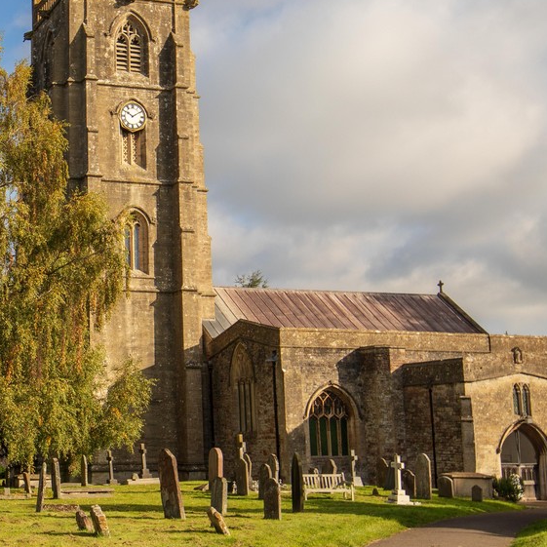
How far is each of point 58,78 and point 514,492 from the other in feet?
80.5

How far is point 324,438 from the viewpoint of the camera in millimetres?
34924

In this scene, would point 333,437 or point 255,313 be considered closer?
point 333,437

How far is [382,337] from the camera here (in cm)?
3728

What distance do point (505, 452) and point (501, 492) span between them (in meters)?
15.6

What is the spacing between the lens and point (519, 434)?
132ft

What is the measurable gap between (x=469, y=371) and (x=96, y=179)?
55.0 feet

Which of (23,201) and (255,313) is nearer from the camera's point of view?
(23,201)

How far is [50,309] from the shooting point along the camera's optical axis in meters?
21.9

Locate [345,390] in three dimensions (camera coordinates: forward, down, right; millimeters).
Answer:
(35434, 4228, 2607)

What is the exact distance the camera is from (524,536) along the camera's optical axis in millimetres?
19453

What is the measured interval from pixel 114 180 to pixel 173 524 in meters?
23.7

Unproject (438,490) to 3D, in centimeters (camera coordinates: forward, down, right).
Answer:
(3092, 686, 520)

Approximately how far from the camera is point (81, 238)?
2365cm

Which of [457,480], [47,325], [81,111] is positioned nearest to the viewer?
[47,325]

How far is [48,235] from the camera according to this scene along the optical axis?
23.4 metres

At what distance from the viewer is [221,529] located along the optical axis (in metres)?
17.3

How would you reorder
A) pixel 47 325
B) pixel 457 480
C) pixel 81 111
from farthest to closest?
pixel 81 111, pixel 457 480, pixel 47 325

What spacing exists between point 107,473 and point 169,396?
451 centimetres

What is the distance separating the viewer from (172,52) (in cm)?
4300

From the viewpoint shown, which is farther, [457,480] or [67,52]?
[67,52]

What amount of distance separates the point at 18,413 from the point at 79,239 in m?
4.87

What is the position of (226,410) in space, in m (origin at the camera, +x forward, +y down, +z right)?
(38.56, 5.36, -1.84)
